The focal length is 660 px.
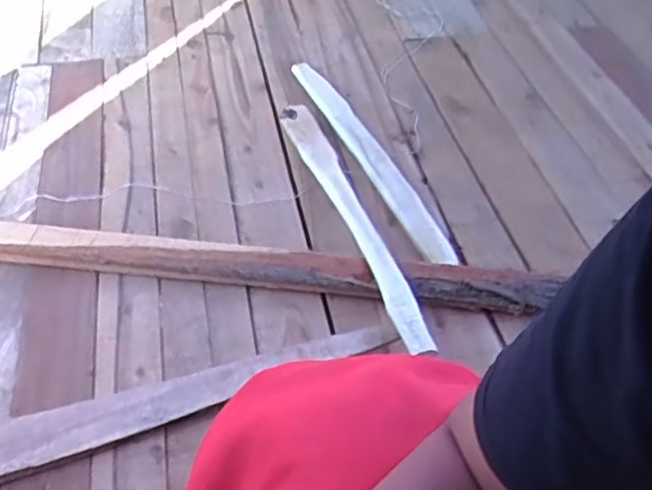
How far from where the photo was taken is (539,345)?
337 millimetres

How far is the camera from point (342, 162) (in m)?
0.938

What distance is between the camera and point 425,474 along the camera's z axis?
0.395m

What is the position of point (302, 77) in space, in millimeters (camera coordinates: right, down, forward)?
(-39, -276, 1079)

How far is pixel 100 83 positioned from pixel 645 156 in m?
0.940

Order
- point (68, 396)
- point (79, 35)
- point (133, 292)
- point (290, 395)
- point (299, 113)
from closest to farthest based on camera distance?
point (290, 395), point (68, 396), point (133, 292), point (299, 113), point (79, 35)

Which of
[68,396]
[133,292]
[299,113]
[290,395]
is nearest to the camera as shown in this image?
[290,395]

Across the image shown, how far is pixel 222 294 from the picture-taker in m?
0.769

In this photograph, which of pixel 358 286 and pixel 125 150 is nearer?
pixel 358 286

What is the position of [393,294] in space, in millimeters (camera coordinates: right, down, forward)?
(74, 54, 722)

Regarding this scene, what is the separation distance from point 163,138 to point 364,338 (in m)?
0.451

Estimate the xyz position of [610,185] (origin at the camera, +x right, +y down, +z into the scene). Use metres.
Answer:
(0.428, -0.089, 0.988)

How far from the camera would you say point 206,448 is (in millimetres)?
556

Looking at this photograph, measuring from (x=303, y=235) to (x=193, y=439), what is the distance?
321mm

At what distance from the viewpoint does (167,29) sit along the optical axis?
3.891 ft

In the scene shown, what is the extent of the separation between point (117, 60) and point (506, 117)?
0.654 metres

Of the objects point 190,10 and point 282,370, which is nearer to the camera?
point 282,370

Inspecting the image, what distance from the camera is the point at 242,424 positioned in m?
0.541

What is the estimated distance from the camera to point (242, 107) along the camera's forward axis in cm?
100.8

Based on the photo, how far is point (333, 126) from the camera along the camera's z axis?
39.77 inches

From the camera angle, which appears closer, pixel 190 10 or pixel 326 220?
pixel 326 220

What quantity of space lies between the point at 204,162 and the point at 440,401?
544 mm

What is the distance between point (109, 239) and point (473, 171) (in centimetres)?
51.1
